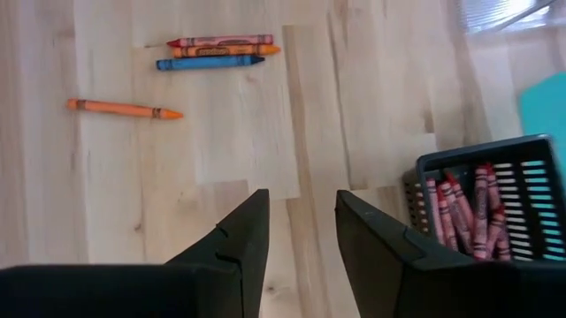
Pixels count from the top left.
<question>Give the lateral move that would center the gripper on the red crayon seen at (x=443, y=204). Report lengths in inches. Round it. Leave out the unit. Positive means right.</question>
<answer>+5</answer>
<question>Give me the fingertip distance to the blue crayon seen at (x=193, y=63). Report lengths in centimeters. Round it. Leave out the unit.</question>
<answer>19</answer>
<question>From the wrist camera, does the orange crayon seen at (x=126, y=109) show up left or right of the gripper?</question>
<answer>left</answer>
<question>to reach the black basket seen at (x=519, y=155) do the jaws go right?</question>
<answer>Yes.</answer>
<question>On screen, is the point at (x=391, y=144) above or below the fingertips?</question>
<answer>Above.</answer>
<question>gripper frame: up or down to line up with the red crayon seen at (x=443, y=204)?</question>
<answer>down</answer>
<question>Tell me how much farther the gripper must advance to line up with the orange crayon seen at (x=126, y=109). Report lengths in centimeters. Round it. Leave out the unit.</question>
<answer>14</answer>
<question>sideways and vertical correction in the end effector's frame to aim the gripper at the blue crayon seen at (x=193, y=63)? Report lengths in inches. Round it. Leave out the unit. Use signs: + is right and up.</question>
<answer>(-3, +2)</answer>
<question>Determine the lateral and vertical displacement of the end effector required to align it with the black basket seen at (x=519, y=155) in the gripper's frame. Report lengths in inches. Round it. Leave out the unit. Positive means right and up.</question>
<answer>(+7, -1)</answer>
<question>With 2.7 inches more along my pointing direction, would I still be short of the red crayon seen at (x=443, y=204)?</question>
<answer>Yes.</answer>
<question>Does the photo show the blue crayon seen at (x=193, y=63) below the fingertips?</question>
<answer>No.</answer>
